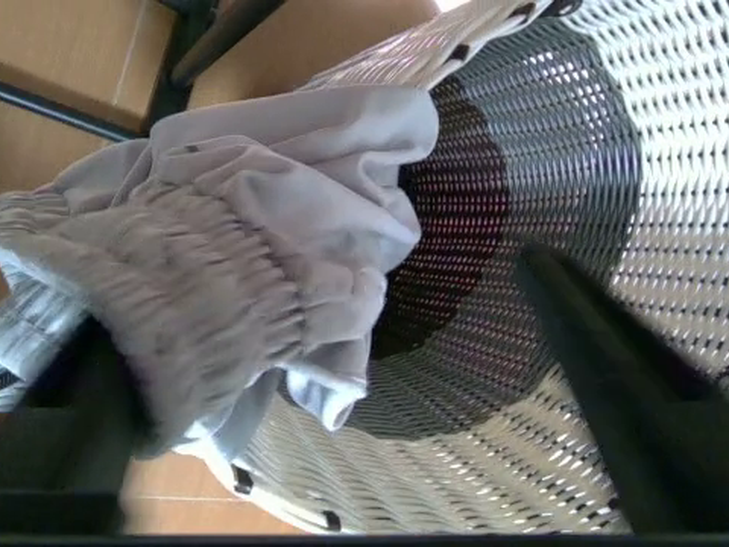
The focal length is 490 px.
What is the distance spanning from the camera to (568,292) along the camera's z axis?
0.15 m

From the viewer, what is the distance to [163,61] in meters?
0.53

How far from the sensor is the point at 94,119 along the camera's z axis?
50.2 centimetres

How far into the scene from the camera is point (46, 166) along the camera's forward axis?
48.4cm
